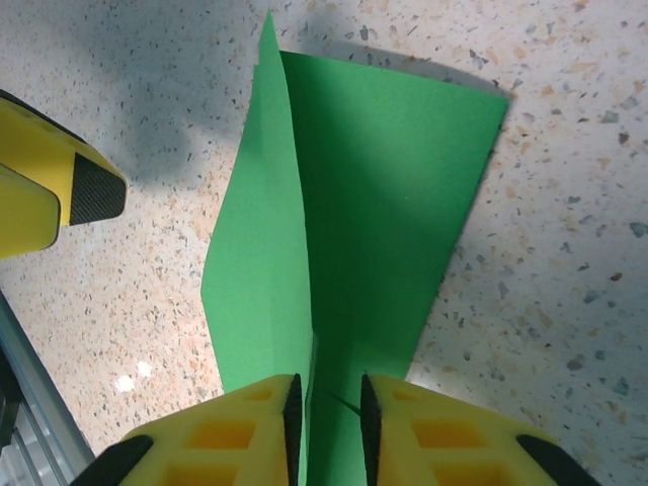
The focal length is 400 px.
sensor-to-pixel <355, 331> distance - 126mm
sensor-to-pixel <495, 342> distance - 105mm
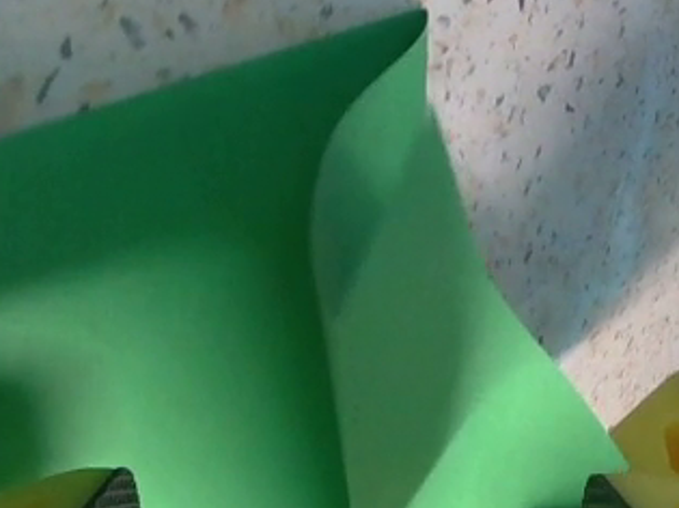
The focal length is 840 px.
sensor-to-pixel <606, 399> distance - 237mm
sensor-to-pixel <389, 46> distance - 114mm
